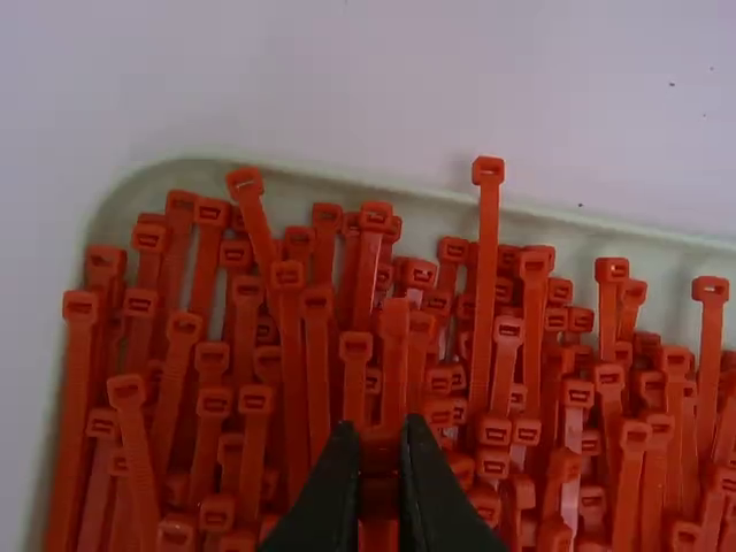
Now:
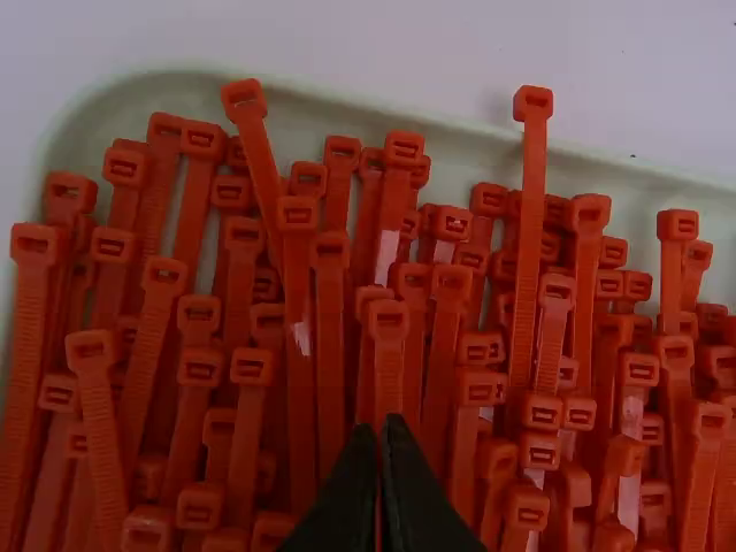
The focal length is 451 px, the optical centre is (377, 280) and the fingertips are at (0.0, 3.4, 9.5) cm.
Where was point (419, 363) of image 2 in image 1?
[392, 394]
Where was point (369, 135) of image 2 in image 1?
[349, 201]
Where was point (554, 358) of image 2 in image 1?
[506, 385]
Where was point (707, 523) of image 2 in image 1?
[634, 520]
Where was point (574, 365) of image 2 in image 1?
[523, 390]
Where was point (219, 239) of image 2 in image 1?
[227, 293]
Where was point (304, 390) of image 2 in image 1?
[298, 418]
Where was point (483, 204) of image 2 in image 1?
[447, 254]
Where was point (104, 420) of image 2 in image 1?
[139, 447]
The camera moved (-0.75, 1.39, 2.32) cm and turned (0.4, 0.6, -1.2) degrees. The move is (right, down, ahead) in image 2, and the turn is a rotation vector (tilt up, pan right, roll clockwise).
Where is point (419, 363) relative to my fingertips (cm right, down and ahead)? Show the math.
Match in image 1: (392, 394)
Lens distortion: small
Without the rotation = (392, 394) rotated by (-0.4, -0.6, 1.2) degrees = (385, 398)
Shift in y = 398 - 363 = 35 px
Pixels from centre = 398 - 280 = 118 px
Depth = (focal length * move down - pixels from centre * move ahead) / shift = (451 * 1.39 - 118 * 2.32) / 35 = (626.89 - 273.76) / 35 = 353.13 / 35 = 10.1 cm
Right of the camera = (x - centre x) * depth / focal length = (419 - 377) * 10.1 / 451 = 0.9 cm
Down from the camera = (y - centre y) * depth / focal length = (363 - 280) * 10.1 / 451 = 1.9 cm
Offset = (right, down, depth) - fingertips = (0.9, 1.9, 10.1) - (0.0, 3.4, 9.5) = (0.9, -1.5, 0.6) cm
Would the fingertips close on that exact spot? maybe
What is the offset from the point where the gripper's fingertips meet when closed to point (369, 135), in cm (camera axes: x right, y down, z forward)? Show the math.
Match in image 1: (349, 201)
Lens distortion: small
Without the rotation = (349, 201) rotated by (-0.4, -0.6, 1.2) degrees = (346, 204)
Shift in y = 204 - 135 = 69 px
Pixels from centre = 204 - 280 = -76 px
Depth = (focal length * move down - pixels from centre * move ahead) / shift = (451 * 1.39 - (-76) * 2.32) / 69 = (626.89 - (-176.32)) / 69 = 803.21 / 69 = 11.6 cm
Right of the camera = (x - centre x) * depth / focal length = (369 - 377) * 11.6 / 451 = -0.2 cm
Down from the camera = (y - centre y) * depth / focal length = (135 - 280) * 11.6 / 451 = -3.7 cm
Offset = (right, down, depth) - fingertips = (-0.2, -3.7, 11.6) - (0.0, 3.4, 9.5) = (-0.2, -7.1, 2.1) cm
Would the fingertips close on that exact spot? no
